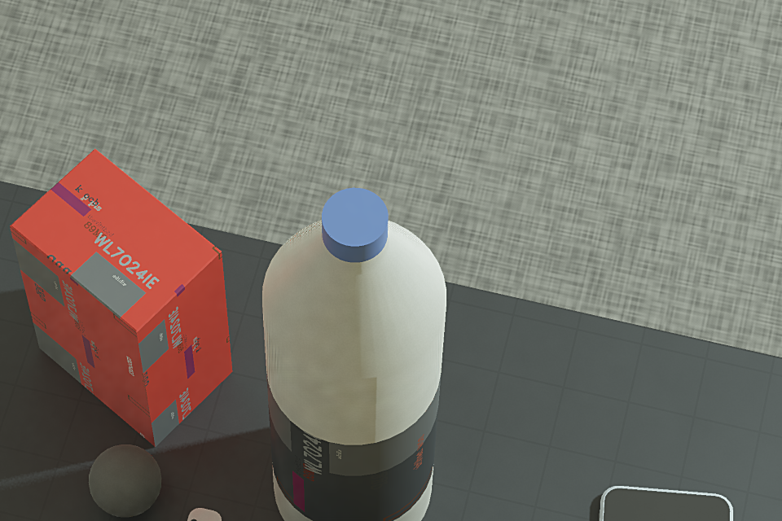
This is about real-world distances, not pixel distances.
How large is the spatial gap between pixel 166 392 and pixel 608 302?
118.6 cm

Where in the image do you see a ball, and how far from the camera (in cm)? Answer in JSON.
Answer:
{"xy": [125, 480], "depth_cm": 138.3}

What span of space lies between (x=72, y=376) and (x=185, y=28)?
4.123 feet

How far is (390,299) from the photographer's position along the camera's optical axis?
118.0cm

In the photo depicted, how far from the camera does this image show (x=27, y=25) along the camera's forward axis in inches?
105.03

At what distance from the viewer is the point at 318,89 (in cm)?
263.8

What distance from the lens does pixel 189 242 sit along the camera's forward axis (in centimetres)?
132.7

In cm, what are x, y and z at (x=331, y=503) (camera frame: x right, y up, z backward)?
(-3.1, -12.7, -133.9)

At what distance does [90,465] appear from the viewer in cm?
142.8

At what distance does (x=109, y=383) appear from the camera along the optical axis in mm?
1408

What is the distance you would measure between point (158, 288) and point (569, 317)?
0.904 ft

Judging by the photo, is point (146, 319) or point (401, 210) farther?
point (401, 210)

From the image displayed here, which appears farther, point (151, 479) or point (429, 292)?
point (151, 479)

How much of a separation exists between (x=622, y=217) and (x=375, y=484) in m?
1.290

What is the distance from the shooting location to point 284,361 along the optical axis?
1216 mm

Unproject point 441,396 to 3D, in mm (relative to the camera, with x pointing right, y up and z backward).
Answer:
(29, -77, -1451)

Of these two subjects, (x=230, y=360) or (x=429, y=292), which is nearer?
(x=429, y=292)

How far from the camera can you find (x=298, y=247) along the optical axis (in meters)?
1.198
